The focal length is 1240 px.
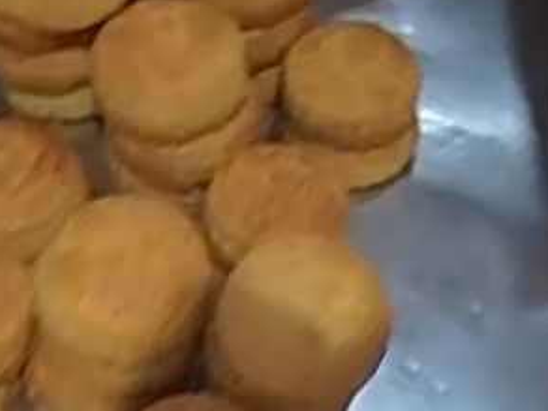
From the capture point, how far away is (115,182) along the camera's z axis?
0.650 m

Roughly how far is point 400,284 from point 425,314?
0.067 ft

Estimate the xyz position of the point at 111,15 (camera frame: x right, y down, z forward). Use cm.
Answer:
(-7.6, -8.9, 58.8)

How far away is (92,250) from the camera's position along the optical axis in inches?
20.10

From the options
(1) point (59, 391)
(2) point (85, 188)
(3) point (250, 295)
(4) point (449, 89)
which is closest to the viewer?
(3) point (250, 295)

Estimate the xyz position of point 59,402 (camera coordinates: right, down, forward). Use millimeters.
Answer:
(-95, 87, 555)

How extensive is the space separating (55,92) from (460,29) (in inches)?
9.10

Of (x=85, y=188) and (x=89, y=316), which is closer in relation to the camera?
(x=89, y=316)

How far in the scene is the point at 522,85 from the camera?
68.3 centimetres

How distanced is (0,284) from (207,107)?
126 mm

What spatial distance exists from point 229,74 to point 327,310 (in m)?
0.144

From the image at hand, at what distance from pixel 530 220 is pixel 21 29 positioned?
270mm

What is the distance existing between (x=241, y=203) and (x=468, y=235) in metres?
0.129

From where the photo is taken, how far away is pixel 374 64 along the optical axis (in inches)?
24.62

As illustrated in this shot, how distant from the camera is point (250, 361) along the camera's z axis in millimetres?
503

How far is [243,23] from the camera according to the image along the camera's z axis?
0.616 metres

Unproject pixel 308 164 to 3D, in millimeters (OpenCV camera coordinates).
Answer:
(16, -19, 583)

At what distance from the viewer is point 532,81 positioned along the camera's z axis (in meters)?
0.687

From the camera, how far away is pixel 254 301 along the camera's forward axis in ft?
1.650

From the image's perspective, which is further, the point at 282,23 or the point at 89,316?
the point at 282,23

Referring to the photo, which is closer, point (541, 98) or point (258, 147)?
point (258, 147)

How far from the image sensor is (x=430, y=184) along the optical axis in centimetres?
65.1

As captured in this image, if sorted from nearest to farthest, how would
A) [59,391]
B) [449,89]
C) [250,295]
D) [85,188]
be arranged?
[250,295]
[59,391]
[85,188]
[449,89]
